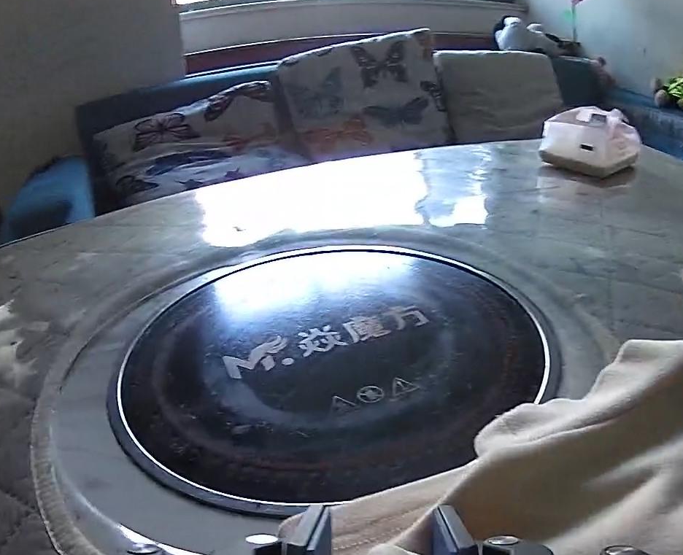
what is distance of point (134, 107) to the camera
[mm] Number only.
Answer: 1678
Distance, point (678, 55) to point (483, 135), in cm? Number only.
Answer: 113
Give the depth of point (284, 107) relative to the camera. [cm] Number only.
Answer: 182
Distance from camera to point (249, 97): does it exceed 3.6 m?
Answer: no
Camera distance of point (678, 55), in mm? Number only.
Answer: 2033
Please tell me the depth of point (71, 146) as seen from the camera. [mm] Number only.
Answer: 1713
